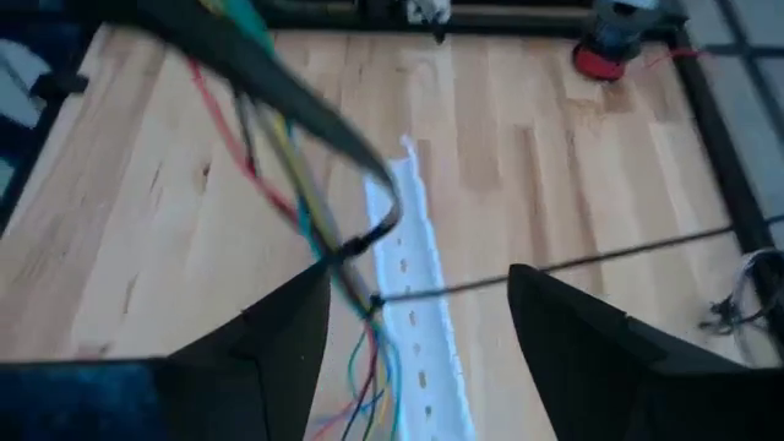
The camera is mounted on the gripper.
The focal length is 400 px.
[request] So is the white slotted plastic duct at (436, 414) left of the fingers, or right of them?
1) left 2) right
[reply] 2) right
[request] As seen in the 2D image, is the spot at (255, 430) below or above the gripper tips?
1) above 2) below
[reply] 2) below
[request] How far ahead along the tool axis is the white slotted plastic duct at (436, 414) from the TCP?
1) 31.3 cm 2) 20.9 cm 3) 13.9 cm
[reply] 3) 13.9 cm
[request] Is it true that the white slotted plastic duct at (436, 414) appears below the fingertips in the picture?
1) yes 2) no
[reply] 1) yes
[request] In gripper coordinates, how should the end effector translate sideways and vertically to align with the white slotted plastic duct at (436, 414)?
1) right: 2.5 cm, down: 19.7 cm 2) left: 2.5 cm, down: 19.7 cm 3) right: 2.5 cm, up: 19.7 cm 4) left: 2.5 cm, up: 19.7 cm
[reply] 1) right: 2.5 cm, down: 19.7 cm
